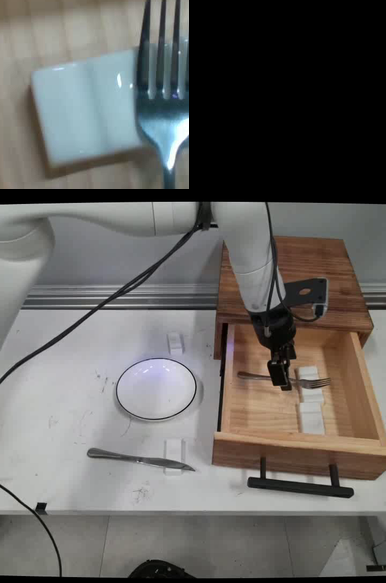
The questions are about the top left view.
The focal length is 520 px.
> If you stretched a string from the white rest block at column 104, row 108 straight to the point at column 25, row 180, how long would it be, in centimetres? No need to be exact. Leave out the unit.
5
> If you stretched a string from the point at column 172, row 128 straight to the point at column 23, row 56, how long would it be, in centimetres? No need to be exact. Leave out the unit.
8
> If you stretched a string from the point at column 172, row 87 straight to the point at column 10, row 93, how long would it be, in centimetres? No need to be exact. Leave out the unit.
8
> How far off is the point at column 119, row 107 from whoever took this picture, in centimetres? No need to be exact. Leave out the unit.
23
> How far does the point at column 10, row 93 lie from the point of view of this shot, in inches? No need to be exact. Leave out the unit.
10
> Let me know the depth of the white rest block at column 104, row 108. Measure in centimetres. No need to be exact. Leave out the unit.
23
